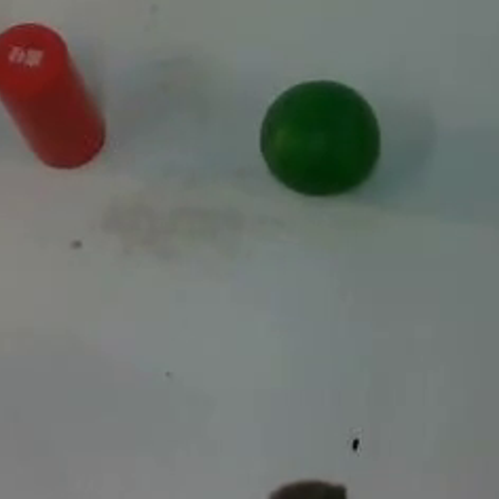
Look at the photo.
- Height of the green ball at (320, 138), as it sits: 4 cm
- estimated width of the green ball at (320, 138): 4 cm
